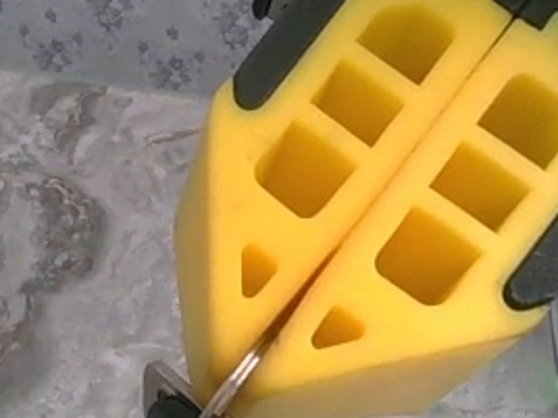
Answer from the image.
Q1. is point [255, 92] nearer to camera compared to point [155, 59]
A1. Yes.

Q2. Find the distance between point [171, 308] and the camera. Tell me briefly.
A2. About 48.9 centimeters.

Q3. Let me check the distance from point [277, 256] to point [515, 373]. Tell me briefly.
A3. Just about 41.0 centimeters.

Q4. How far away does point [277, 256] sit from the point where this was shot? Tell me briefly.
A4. That's 10.3 centimeters.

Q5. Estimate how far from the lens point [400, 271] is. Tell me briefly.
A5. Looks like 11.3 centimeters.

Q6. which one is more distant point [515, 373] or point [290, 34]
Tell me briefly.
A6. Point [515, 373] lies farther out.

